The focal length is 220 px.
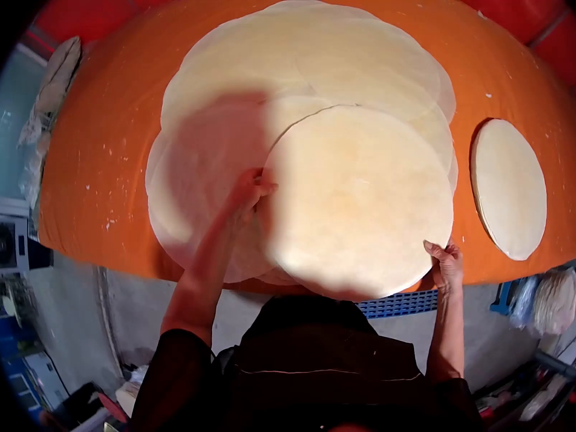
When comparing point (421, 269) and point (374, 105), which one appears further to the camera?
point (374, 105)

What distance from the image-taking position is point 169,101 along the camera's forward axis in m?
0.460

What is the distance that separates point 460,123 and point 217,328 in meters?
1.645

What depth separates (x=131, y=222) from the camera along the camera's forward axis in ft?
1.465

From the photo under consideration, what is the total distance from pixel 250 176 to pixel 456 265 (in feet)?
1.326

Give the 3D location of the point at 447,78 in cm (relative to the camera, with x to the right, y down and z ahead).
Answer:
(43.3, -39.0, 40.5)

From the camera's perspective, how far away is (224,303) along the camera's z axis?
1.222 meters

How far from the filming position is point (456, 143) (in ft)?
1.294

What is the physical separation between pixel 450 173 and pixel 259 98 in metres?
0.456

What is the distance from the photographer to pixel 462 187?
1.297 feet

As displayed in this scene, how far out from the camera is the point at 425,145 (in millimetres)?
397

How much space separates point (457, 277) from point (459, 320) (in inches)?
3.32

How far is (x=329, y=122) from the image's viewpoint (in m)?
0.418

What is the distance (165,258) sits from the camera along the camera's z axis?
0.426m

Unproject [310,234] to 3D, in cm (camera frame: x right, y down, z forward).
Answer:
(4.0, 3.3, 39.2)

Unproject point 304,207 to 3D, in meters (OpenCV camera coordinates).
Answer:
(0.029, -0.015, 0.394)

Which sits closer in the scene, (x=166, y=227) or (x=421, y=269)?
(x=421, y=269)

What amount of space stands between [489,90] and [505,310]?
1.623 meters

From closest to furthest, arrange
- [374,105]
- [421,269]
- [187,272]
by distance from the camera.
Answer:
1. [187,272]
2. [421,269]
3. [374,105]

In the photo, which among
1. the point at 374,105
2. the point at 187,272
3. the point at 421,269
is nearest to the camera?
the point at 187,272

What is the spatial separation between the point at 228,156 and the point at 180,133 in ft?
0.471

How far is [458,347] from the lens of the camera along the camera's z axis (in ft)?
0.841
